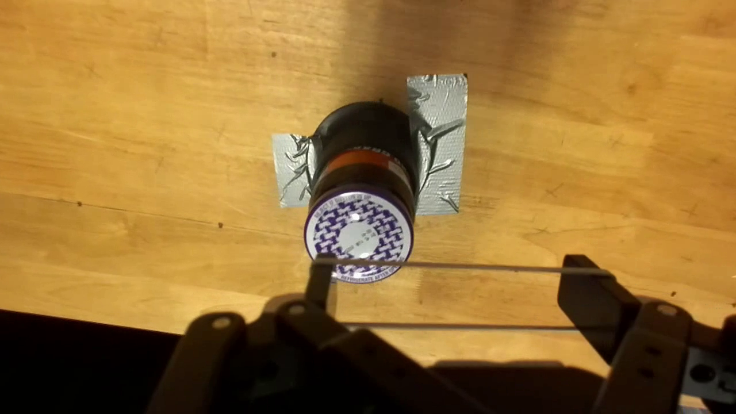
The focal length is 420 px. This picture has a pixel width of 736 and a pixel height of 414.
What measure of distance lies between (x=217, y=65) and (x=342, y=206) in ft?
0.615

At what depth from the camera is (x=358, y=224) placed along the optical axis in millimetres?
251

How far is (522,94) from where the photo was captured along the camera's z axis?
346 mm

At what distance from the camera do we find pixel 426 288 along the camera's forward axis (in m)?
0.439

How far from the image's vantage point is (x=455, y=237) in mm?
409

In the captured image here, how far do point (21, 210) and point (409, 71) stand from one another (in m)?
0.396

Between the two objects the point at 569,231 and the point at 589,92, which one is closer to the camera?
the point at 589,92

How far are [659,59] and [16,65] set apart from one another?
52.0 centimetres

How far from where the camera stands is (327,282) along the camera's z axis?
0.440 feet

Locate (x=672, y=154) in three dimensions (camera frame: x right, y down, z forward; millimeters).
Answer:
(259, -47, 363)

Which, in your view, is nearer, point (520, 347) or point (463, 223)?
point (463, 223)

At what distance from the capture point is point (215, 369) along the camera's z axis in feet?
0.297

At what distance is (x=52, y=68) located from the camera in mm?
351

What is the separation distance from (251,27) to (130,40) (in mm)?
100

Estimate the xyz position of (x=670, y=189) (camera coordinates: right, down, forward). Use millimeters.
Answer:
(268, -17, 378)

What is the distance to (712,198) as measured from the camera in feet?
1.246

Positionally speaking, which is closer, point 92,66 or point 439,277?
point 92,66
